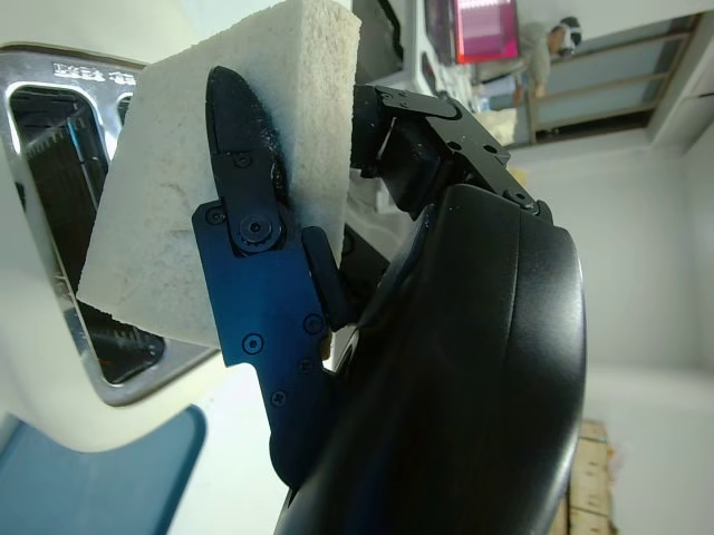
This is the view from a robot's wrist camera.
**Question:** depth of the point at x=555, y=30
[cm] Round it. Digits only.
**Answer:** 256

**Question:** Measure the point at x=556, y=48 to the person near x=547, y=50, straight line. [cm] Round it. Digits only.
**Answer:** 7

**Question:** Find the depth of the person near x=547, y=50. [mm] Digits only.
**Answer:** 2633

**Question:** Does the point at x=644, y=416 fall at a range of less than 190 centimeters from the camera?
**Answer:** No.

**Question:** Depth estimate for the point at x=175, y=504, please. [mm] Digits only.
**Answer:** 325

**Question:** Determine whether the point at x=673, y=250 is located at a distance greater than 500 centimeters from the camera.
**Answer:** No.

